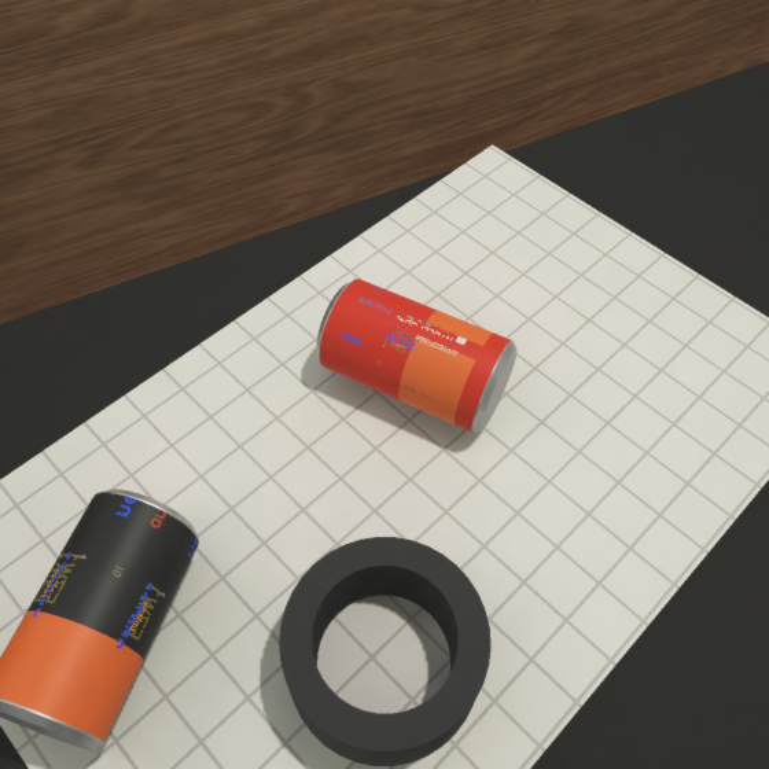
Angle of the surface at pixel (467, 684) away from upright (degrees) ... 90
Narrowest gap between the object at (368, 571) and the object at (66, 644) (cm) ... 7
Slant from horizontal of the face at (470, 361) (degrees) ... 19
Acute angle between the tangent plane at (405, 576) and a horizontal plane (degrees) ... 89
